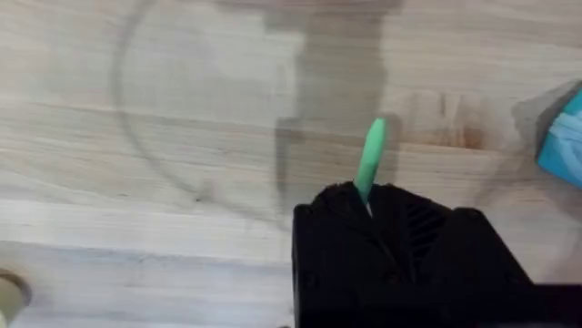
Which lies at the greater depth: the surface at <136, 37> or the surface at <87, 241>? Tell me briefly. The surface at <87, 241>, it's more distant.
